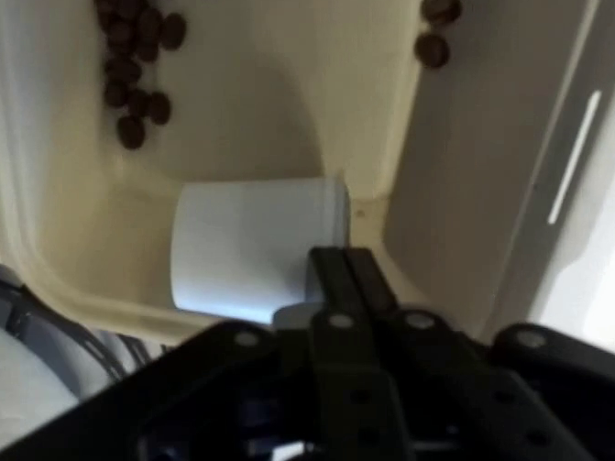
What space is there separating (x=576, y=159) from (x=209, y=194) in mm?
95

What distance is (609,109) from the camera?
0.17 m

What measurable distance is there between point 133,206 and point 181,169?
2.1 cm

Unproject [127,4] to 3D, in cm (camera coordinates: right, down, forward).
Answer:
(-5.3, -6.7, 19.4)

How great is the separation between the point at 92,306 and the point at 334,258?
0.09 m

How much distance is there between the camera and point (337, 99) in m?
0.22

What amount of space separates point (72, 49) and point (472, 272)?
0.14 m

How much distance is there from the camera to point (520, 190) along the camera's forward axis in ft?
0.63

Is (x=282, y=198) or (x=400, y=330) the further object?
(x=282, y=198)

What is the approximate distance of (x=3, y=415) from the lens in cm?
18.9

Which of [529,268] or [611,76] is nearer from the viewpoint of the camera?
[611,76]

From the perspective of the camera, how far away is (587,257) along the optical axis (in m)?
0.25

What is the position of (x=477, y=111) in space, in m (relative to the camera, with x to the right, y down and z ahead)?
(0.049, -0.035, 0.203)

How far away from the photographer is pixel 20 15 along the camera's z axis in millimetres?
171

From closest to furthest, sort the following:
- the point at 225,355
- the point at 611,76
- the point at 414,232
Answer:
1. the point at 225,355
2. the point at 611,76
3. the point at 414,232

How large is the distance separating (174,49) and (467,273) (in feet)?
0.37

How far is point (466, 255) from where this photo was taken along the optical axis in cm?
21.2

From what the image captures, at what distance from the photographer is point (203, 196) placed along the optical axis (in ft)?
0.62

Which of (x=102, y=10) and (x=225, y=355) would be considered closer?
(x=225, y=355)

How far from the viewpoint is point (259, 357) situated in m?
0.12

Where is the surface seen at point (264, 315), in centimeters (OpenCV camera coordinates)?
(-1.2, 2.3, 18.4)

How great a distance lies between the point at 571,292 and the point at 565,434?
168 mm

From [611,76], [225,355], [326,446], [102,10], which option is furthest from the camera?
[102,10]
